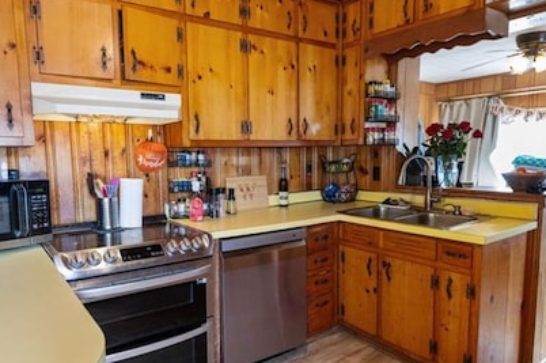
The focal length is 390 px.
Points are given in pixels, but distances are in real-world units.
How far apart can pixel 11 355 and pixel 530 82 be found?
6.00 meters

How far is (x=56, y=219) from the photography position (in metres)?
2.30

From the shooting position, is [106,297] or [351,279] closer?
[106,297]

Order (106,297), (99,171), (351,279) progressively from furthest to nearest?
(351,279) → (99,171) → (106,297)

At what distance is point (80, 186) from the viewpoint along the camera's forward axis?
2375 millimetres

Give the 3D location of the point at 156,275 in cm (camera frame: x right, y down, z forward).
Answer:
(-61, 49, 198)

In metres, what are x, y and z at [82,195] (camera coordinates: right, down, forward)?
(-1.21, 0.09, 2.38)

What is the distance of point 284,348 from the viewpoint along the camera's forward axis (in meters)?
2.60

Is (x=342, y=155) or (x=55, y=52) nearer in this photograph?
(x=55, y=52)

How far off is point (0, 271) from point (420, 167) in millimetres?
2984

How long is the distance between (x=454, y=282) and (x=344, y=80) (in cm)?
187

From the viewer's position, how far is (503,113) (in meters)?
5.48

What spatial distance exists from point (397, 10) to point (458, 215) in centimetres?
157

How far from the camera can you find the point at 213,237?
2240mm

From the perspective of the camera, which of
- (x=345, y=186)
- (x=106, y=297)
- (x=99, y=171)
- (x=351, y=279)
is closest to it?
(x=106, y=297)

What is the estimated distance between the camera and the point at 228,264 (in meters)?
2.31

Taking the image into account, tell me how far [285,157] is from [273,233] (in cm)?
107

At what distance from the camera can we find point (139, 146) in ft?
8.45

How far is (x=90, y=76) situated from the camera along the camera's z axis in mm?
2151

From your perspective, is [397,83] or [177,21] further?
[397,83]

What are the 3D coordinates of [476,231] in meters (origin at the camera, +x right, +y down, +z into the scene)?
(1.13, 0.29, 2.23)

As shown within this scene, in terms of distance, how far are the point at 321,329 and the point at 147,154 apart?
1.82 meters

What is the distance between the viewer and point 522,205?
2.56 metres
